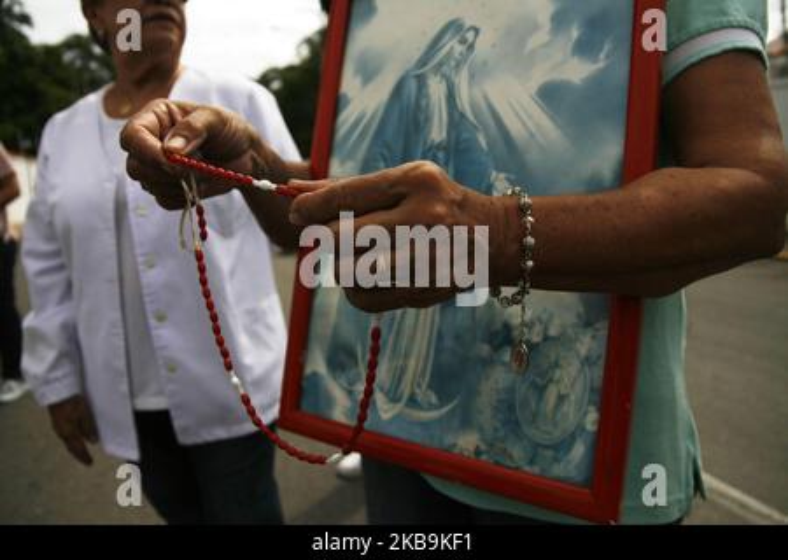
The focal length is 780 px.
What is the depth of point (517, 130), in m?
0.909
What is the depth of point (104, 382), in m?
1.363
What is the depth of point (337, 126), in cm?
106.7
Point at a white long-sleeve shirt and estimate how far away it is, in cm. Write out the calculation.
Location: (163, 273)
Opposite edges: (100, 95), (181, 441)
Size in pixels = sqrt((181 - 100)^2 + (441 - 95)^2) = 355 px
Real size: about 62.0 cm
Distance from the camera = focal length * real size / size in pixels = 780 * 62.0 / 355 = 136.2 cm
